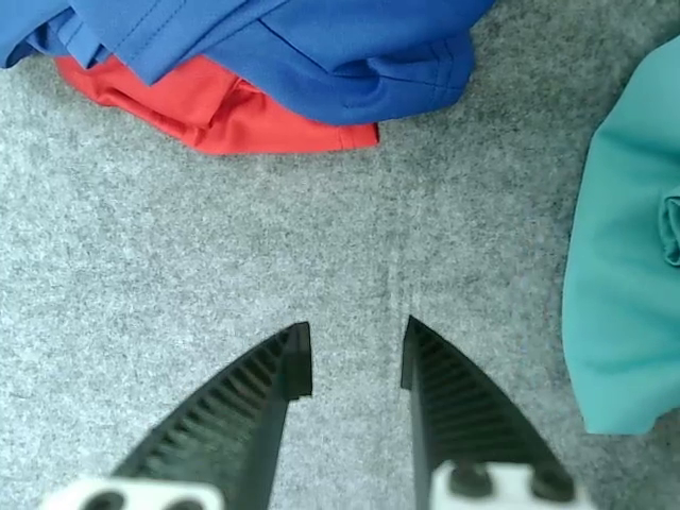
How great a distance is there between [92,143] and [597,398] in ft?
0.89

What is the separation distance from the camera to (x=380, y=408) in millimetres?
253

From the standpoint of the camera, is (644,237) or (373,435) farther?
(373,435)

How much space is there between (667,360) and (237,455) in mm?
204

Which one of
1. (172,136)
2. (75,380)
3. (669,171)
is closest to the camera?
(669,171)

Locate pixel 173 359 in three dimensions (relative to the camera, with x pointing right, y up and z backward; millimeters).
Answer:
(-89, -56, -259)

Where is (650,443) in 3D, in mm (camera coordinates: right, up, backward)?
(159, -95, -244)

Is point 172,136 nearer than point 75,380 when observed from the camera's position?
Yes

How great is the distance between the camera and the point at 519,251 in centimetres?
23.2

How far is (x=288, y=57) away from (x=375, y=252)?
0.328ft

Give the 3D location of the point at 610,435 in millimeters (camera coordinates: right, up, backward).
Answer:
(139, -91, -245)

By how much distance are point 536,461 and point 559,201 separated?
174 mm

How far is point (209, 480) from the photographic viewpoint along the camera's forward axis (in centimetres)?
7.6

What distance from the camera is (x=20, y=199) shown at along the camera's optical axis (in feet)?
0.82

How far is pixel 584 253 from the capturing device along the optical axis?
21.8 cm

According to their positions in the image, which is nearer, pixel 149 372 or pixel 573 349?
pixel 573 349

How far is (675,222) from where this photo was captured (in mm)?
204

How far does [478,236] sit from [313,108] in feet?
0.33

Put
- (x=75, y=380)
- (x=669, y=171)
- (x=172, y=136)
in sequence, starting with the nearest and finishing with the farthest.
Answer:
(x=669, y=171) < (x=172, y=136) < (x=75, y=380)

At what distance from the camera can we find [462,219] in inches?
9.14

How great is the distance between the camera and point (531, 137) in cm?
22.3

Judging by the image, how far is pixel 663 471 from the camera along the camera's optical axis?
0.25 metres

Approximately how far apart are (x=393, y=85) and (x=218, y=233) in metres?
0.11
